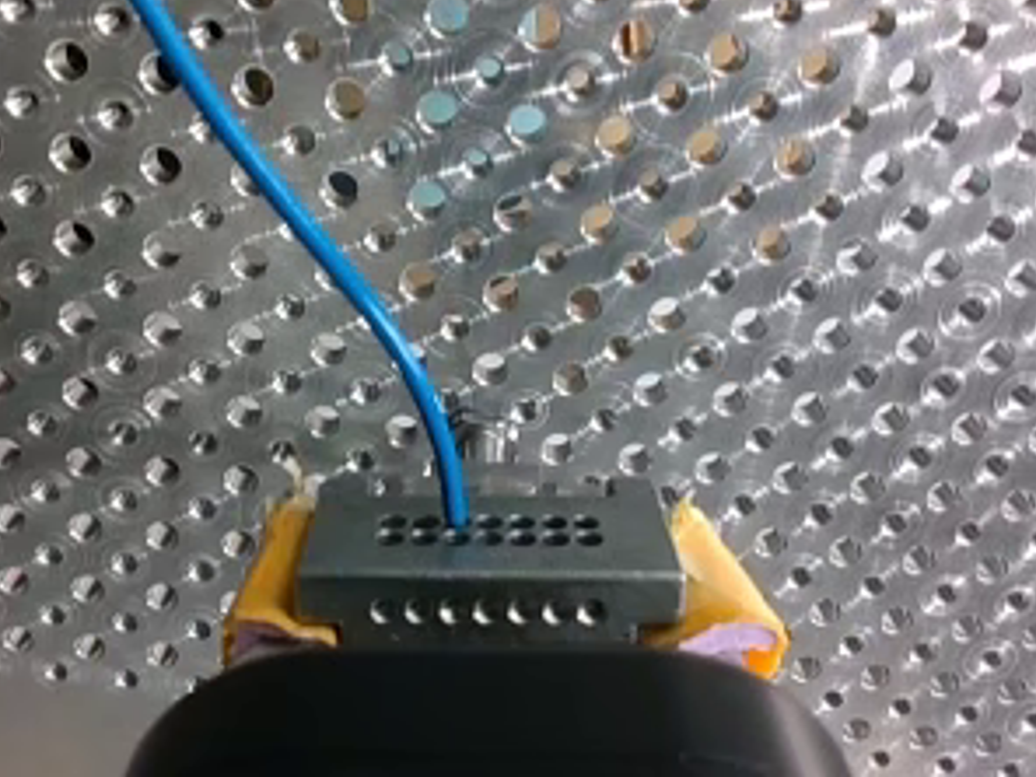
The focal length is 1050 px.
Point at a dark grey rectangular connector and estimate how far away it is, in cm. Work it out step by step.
Location: (558, 572)
Opposite edges: (302, 561), (677, 561)
Size in pixels = 677 - 302 = 375 px
Physical size ≈ 4.3 cm
Distance from the camera = focal length * physical size / size in pixels = 1050 * 4.3 / 375 = 12.0 cm
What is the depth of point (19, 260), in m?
0.25
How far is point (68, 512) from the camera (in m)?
0.28
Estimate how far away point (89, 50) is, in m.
0.23
